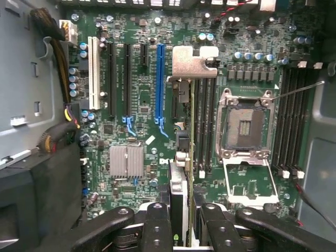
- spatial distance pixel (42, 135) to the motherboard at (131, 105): 0.107 m
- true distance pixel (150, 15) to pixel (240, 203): 0.251 m
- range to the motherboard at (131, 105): 0.268 m
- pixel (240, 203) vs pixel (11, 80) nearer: Pixel (11, 80)
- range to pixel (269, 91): 0.269 m
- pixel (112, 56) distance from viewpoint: 0.248 m
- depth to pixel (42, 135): 0.209 m
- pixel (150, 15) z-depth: 0.251 m
